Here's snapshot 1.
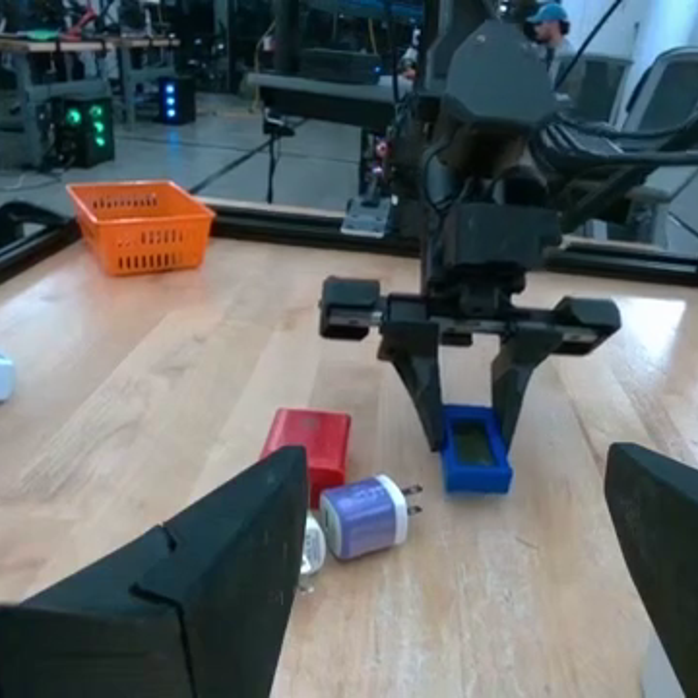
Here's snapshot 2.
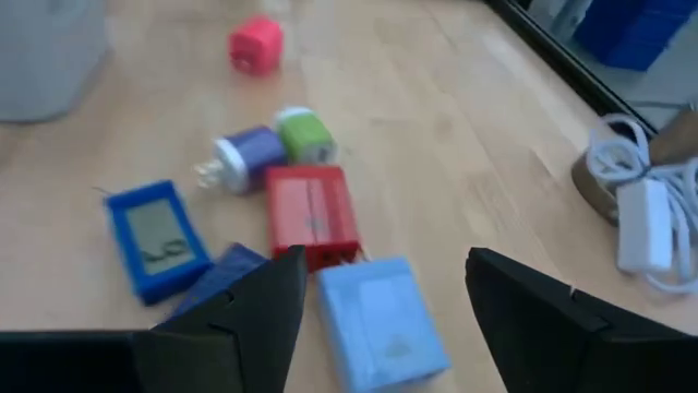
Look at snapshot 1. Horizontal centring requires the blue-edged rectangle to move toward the left.
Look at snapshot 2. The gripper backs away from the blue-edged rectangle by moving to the right.
